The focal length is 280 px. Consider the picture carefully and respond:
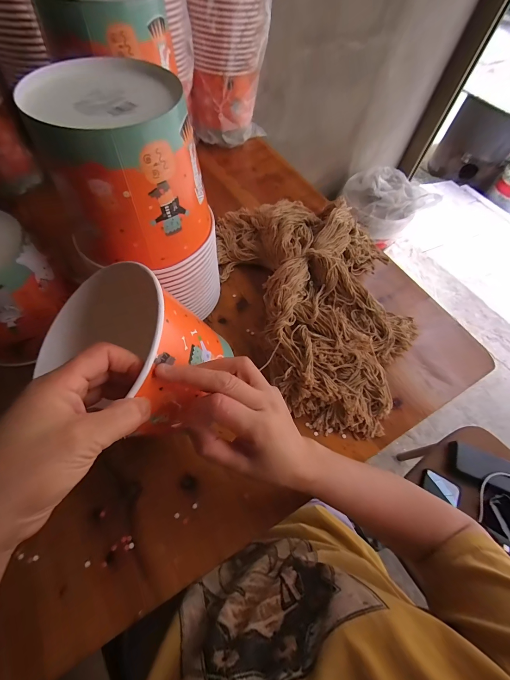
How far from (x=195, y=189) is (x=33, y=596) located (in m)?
0.436

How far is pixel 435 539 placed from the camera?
0.272 meters

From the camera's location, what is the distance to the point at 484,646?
7.65 inches

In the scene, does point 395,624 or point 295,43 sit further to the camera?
point 295,43

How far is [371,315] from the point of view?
1.339ft

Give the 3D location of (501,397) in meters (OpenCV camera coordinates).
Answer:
(0.999, 0.234, 1.149)

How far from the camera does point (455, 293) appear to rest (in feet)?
4.809

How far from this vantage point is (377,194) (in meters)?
1.072

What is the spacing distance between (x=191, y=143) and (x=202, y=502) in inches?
14.81

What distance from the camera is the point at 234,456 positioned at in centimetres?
22.1

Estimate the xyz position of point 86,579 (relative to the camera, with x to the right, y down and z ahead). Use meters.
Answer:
(-0.170, 0.242, 0.286)

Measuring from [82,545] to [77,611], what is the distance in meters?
0.053

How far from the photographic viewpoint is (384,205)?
109.7cm

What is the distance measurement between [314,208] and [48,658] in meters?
0.727

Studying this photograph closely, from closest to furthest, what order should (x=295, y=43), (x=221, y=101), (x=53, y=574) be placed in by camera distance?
(x=53, y=574) < (x=221, y=101) < (x=295, y=43)

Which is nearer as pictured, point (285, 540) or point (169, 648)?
point (169, 648)

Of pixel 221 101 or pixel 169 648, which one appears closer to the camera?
pixel 169 648

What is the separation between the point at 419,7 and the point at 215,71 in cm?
78.3

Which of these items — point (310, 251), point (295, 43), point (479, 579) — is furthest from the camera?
point (295, 43)

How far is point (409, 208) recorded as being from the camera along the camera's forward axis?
3.588 ft

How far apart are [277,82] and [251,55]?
0.298 metres

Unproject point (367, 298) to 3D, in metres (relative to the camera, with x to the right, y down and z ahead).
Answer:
(0.161, -0.060, 0.405)

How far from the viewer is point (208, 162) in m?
0.662
